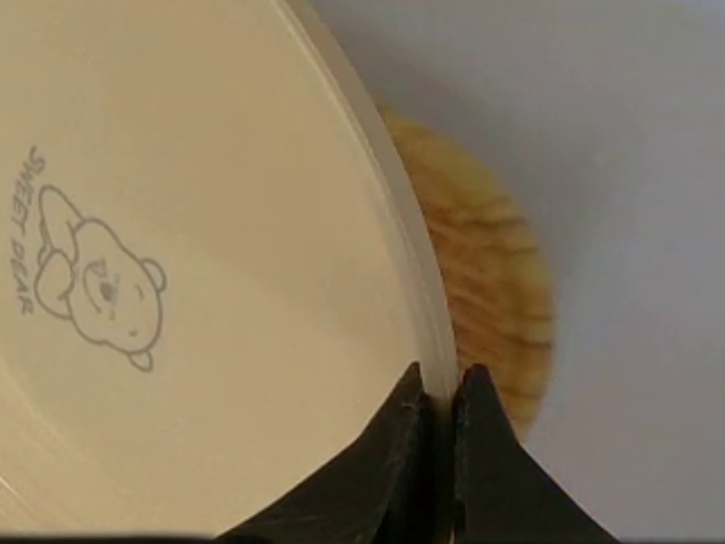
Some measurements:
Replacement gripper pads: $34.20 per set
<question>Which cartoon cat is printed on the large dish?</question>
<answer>The cartoon printed on it is a bear, not a cat.</answer>
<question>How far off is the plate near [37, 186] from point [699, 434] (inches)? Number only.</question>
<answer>7.7</answer>
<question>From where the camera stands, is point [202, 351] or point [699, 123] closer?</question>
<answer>point [202, 351]</answer>
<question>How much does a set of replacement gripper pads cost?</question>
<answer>$34.20 per set</answer>
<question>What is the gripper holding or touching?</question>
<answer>Its fingers are at the rim of the large cream-coloured dish, one on each side.</answer>
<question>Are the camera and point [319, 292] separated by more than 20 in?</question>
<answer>nope</answer>
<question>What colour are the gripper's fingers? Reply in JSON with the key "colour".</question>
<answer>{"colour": "black"}</answer>
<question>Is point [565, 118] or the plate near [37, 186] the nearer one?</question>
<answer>plate near [37, 186]</answer>
